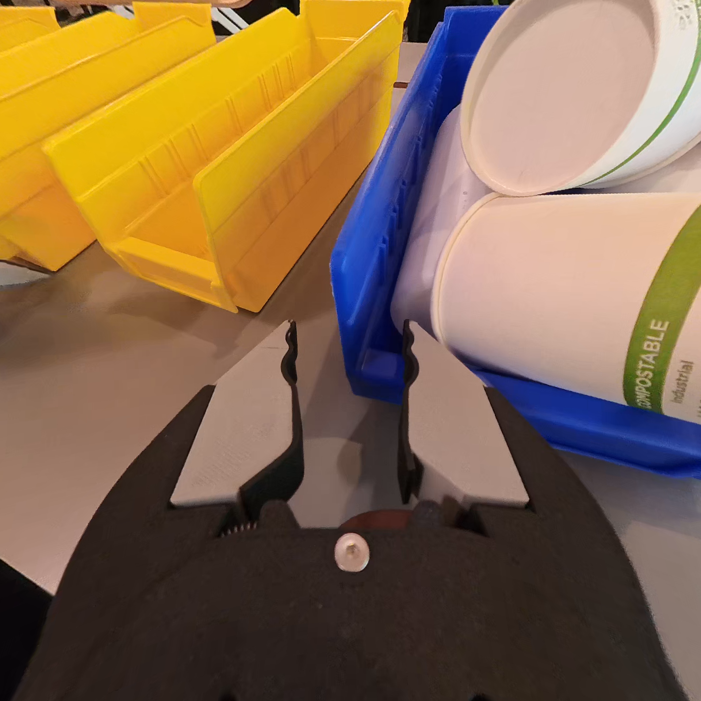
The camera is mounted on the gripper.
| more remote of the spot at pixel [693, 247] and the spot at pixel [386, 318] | The spot at pixel [386, 318]. |
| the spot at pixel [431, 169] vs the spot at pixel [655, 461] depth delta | 73 mm. |
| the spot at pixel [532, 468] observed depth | 68 mm. |
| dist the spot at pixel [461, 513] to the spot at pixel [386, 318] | 113 mm. |
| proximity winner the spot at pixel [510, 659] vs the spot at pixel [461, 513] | The spot at pixel [510, 659]. |
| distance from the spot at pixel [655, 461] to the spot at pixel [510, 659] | 128 mm. |
